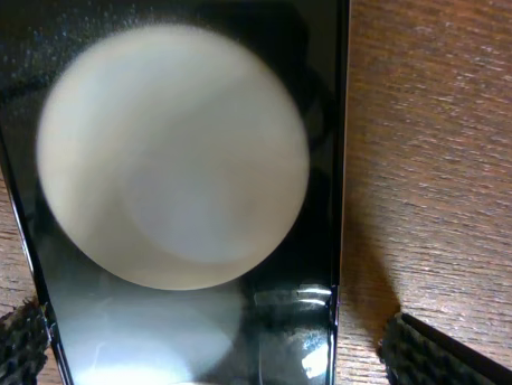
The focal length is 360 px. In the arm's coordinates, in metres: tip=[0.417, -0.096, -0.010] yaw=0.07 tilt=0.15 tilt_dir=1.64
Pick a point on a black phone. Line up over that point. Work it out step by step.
Black phone: at (229, 341)
Where the gripper would land: (218, 330)
Gap right in the picture ≈ 0.003 m
Gap up in the picture ≈ -0.003 m
Picture right, in the arm's axes = (cos(yaw), sin(yaw)) = (cos(0.07), sin(0.07)) = (0.998, 0.070)
Picture up, in the arm's axes = (-sin(yaw), cos(yaw)) = (-0.070, 0.998)
Move = gap right × picture right + gap up × picture up = 0.003 × (0.998, 0.070) + (-0.003) × (-0.070, 0.998) = (0.003, -0.003) m
New position = tip + move = (0.417, -0.096) + (0.003, -0.003) = (0.420, -0.099) m
Distance to move = √(0.003² + (-0.003)²) = 0.004 m
Lined up already (within 0.02 m)? 0.004 < 0.02, so yes
